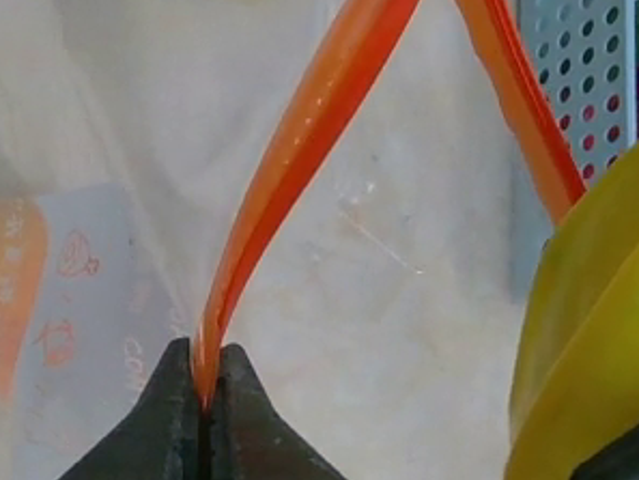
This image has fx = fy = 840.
**Question:** What is the depth value of the spot at pixel <474, 214>? Report lengths in centimetres. No need to be exact. Number only.
**Answer:** 46

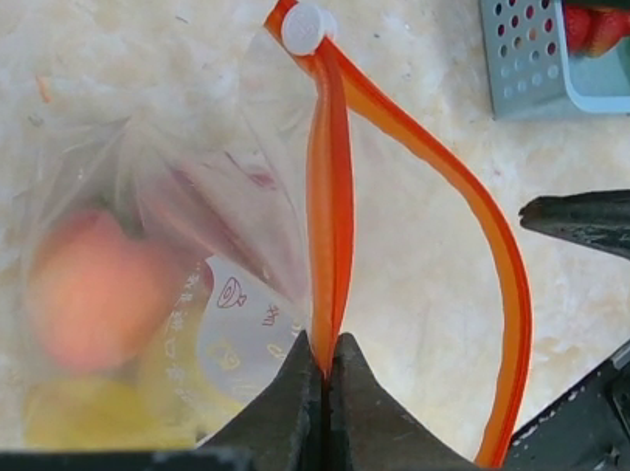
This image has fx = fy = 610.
**Question:** What is the depth value of the spot at pixel <329, 395>? Report lengths in centimetres. No need to be exact. Number only.
**Answer:** 10

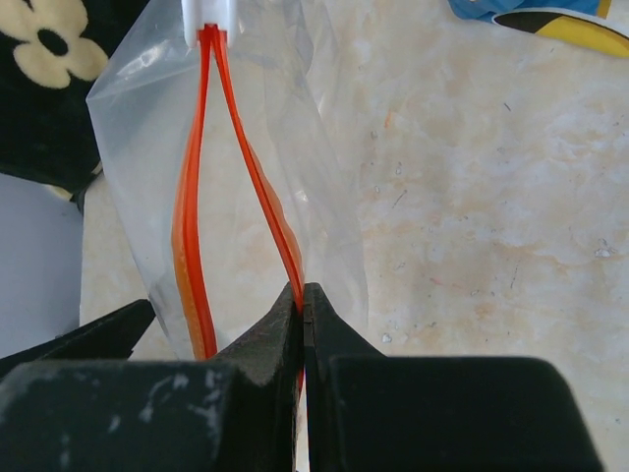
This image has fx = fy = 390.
**Question:** What is the depth value of the spot at pixel <321, 321>? Report lengths in centimetres. No need to be exact. Number only.
**Answer:** 11

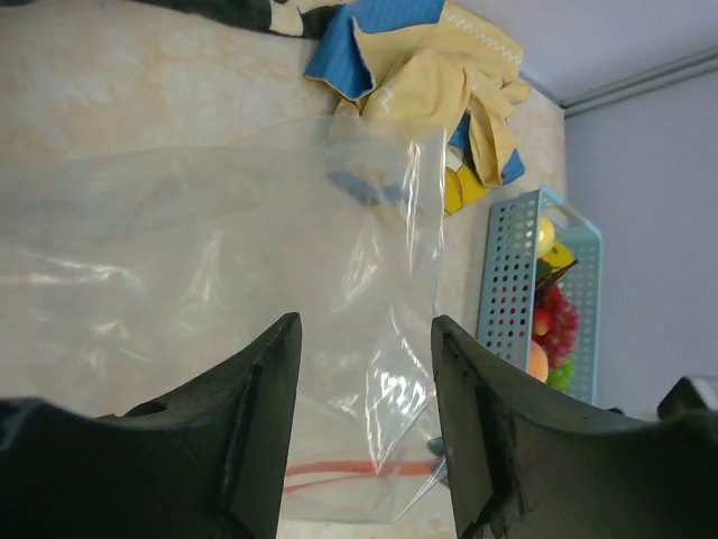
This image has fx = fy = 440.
**Question:** What is the depth value of the spot at pixel <591, 362>? Report lengths in centimetres. No need to be exact. Number only.
**Answer:** 66

